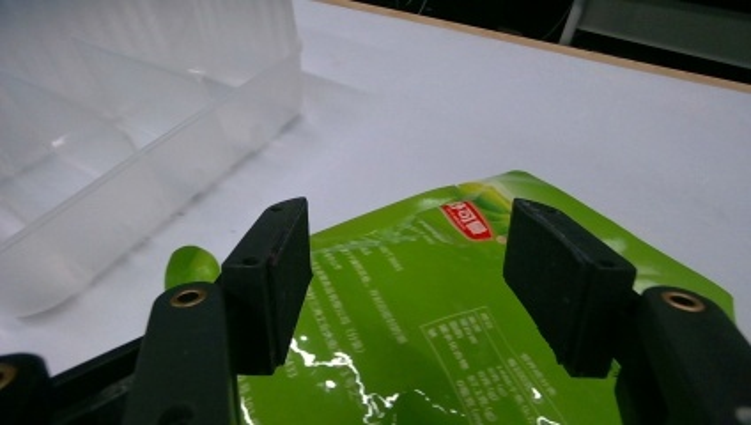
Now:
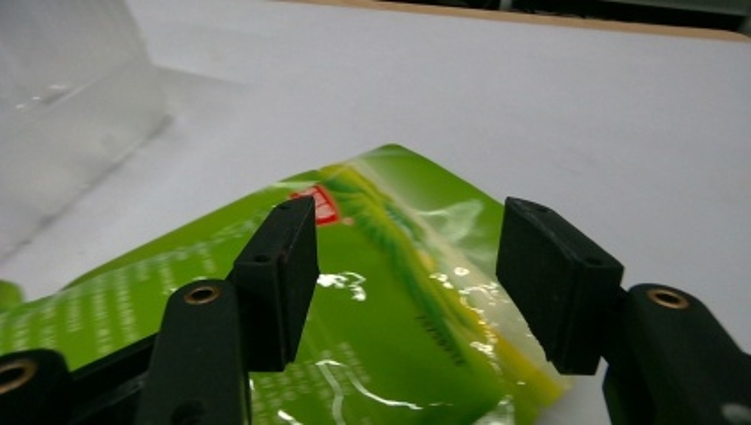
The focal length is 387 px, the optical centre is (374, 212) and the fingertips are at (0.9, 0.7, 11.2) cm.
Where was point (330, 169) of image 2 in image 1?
[469, 187]
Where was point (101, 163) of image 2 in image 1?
[245, 149]
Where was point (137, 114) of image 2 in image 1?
[278, 109]
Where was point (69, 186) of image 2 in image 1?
[220, 167]
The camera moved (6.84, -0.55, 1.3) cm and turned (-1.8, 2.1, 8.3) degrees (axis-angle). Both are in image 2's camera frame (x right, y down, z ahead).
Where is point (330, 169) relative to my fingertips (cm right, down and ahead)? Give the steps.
In image 1: (469, 187)
Lens distortion: small
Without the rotation = (469, 187) rotated by (1.8, -2.1, -8.3) degrees = (449, 163)
Shift in x = 449 − 330 = 119 px
Pixels from centre = 449 − 374 = 75 px
Depth = (focal length × move right − pixels from centre × move ahead) ÷ shift = (387 × 6.84 − 75 × 1.3) ÷ 119 = (2647.08 − 97.5) ÷ 119 = 2549.58 ÷ 119 = 21.4 cm
Right of the camera = (x − centre x) × depth ÷ focal length = (330 − 374) × 21.4 ÷ 387 = -2.4 cm
Down from the camera = (y − centre y) × depth ÷ focal length = (169 − 212) × 21.4 ÷ 387 = -2.4 cm
Offset = (right, down, depth) − fingertips = (-2.4, -2.4, 21.4) − (0.9, 0.7, 11.2) = (-3.3, -3.1, 10.2) cm
Between the fingers? no
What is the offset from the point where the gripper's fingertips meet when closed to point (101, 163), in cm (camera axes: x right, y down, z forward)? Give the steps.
In image 1: (245, 149)
Lens distortion: small
Without the rotation = (245, 149) rotated by (1.8, -2.1, -8.3) degrees = (220, 156)
Shift in x = 220 − 101 = 119 px
Pixels from centre = 220 − 374 = -154 px
Depth = (focal length × move right − pixels from centre × move ahead) ÷ shift = (387 × 6.84 − (-154) × 1.3) ÷ 119 = (2647.08 − (-200.2)) ÷ 119 = 2847.28 ÷ 119 = 23.9 cm
Right of the camera ≈ -17.1 cm
Down from the camera ≈ -3.0 cm
Offset = (right, down, depth) − fingertips = (-17.1, -3.0, 23.9) − (0.9, 0.7, 11.2) = (-18.0, -3.7, 12.7) cm
Between the fingers? no
